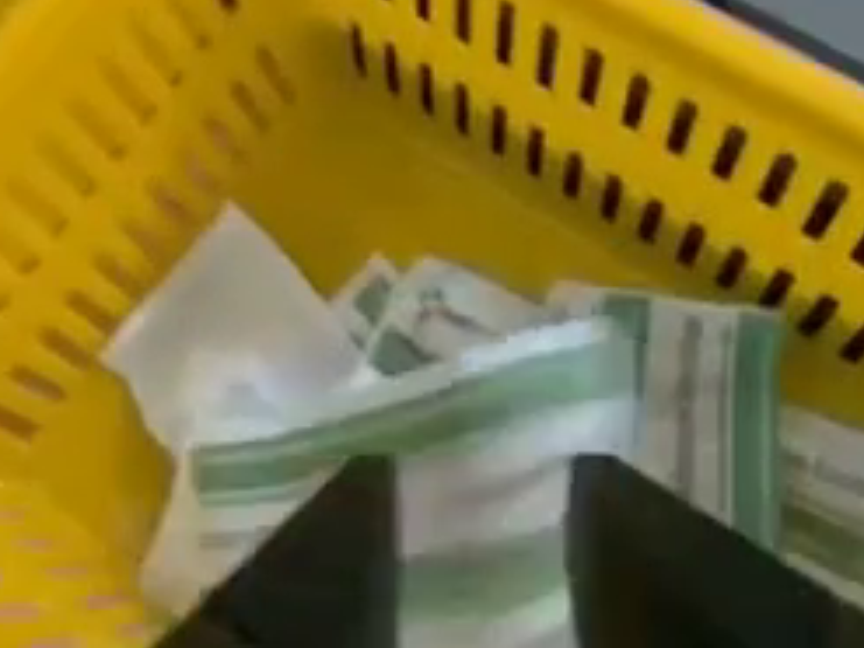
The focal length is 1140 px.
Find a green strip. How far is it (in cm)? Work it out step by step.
Position in the image: (564, 376)
Edge pixels: (198, 483), (630, 362)
Size in the image = √((630 − 198)² + (483 − 362)²) = 449 px
Physical size ≈ 6.8 cm
Distance from the camera = focal length × physical size ÷ size in the image = 1140 × 6.8 ÷ 449 = 17.3 cm
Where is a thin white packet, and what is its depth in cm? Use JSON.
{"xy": [862, 481], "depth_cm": 16.4}
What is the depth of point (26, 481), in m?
0.180
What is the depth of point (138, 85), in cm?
16.4
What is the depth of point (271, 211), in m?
0.192
